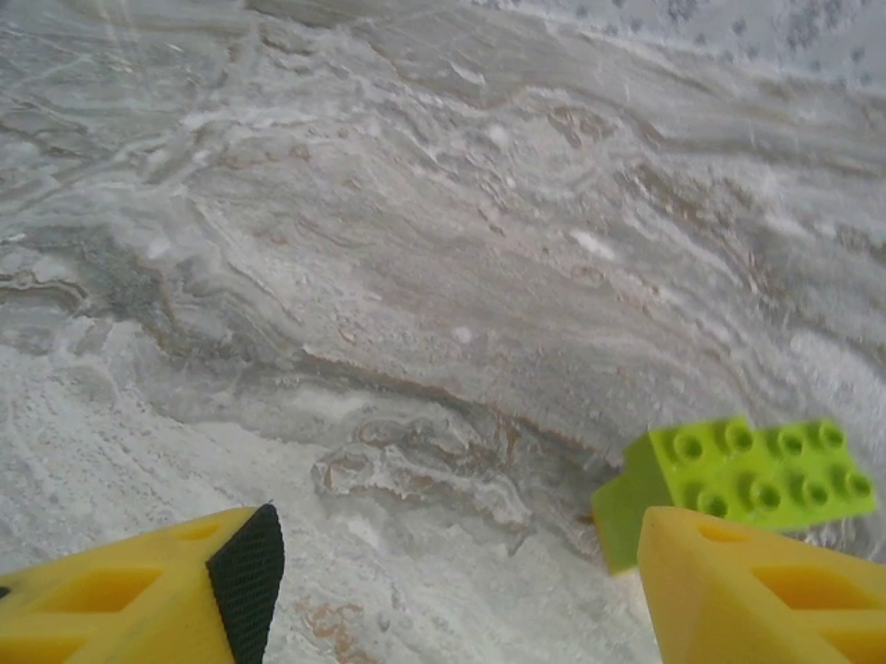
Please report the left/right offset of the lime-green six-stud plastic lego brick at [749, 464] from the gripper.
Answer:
right by 8.1 centimeters
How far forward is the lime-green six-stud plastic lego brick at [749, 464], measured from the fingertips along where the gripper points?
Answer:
5.1 centimeters
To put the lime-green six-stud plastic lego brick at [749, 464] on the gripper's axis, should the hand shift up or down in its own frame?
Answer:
down
